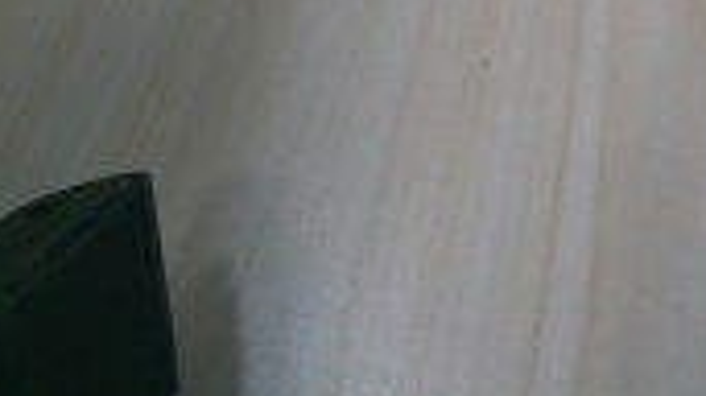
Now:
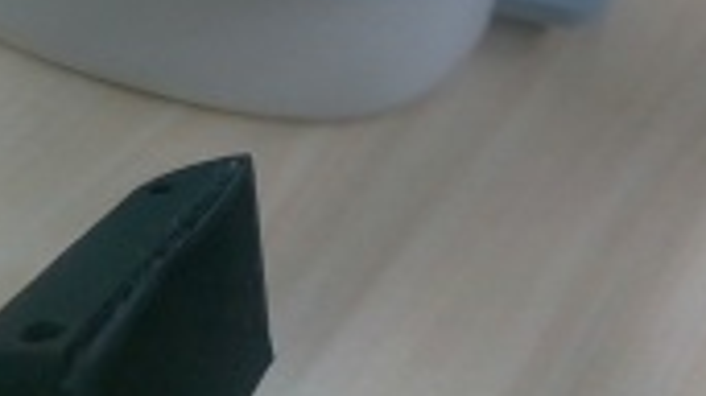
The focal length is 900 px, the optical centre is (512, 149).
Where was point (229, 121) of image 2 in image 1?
out of view
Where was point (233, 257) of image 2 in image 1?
on the gripper
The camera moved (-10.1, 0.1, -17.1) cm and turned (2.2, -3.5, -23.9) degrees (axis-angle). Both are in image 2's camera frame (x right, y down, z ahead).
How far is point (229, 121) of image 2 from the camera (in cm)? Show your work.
Match in image 1: out of view, so can't triangulate
Depth by eye ≈ 25.5 cm
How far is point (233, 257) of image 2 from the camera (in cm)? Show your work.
Match in image 1: it moves with the camera, so can't triangulate
Depth by eye ≈ 8.7 cm
